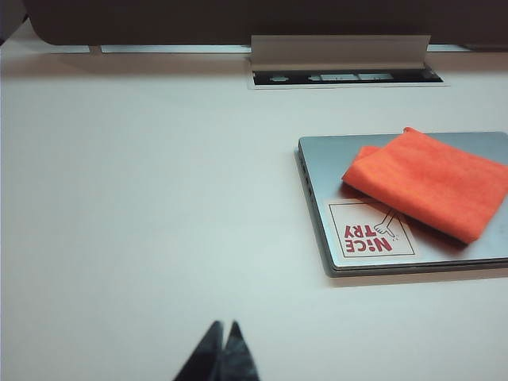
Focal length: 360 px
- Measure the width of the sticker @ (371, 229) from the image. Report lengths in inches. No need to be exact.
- 3 inches
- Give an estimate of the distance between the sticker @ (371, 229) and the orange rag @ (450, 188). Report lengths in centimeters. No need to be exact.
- 11 centimeters
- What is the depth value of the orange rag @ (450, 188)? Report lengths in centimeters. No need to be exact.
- 43 centimeters
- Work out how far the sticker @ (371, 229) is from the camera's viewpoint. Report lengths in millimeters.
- 403 millimeters
